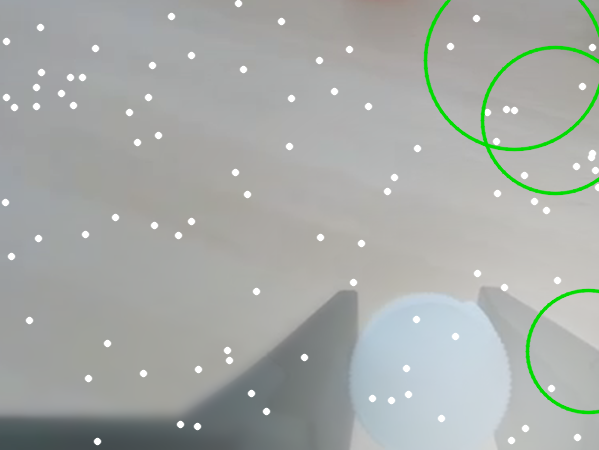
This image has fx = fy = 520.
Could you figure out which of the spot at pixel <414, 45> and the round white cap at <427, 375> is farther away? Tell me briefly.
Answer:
The spot at pixel <414, 45>, it's more distant.
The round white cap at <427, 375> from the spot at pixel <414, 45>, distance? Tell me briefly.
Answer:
About 3.5 inches apart.
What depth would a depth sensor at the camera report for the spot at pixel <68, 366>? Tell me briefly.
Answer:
Looks like 6.1 inches.
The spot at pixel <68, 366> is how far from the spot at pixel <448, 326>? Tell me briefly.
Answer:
Somewhere around 4.7 inches.
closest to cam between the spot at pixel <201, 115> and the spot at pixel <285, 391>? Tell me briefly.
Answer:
The spot at pixel <285, 391> is closer.
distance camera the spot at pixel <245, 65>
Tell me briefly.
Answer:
5.6 inches or so.
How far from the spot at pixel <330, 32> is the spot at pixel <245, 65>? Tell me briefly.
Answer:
About 1.0 inches, straight-line.
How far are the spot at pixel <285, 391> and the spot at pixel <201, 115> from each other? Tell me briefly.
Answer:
3.8 inches
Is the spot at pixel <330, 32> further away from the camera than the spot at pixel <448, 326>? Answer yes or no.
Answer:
yes
